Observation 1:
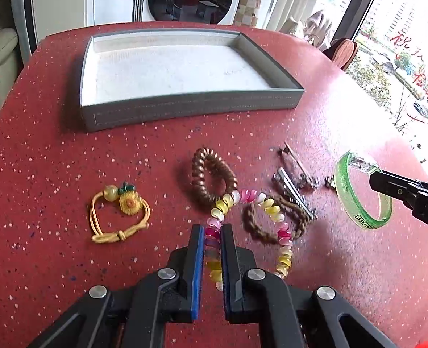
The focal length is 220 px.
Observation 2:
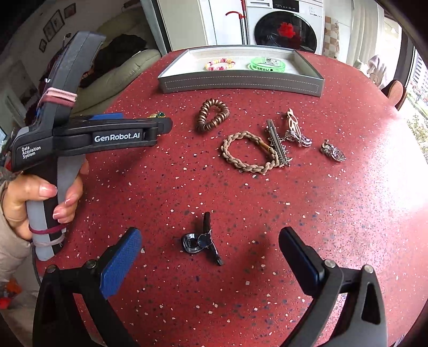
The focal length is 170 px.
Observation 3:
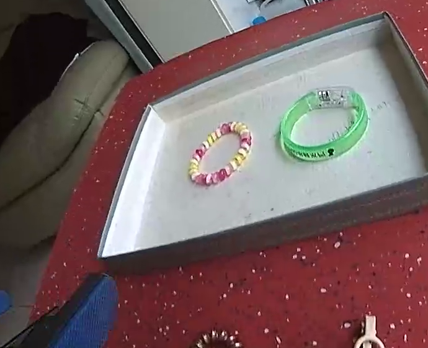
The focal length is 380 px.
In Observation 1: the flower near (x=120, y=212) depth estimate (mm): 185
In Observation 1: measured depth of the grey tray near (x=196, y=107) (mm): 262
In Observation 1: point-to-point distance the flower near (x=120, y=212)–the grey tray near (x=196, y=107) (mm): 151
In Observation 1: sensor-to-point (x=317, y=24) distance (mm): 790
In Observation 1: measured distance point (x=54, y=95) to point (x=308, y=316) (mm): 367
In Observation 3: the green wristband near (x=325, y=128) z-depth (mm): 313
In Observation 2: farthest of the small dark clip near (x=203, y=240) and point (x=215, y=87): point (x=215, y=87)
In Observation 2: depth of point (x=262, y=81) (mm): 221
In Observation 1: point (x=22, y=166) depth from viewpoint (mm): 183
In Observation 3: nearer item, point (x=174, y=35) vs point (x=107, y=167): point (x=107, y=167)
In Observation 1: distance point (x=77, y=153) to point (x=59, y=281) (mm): 134
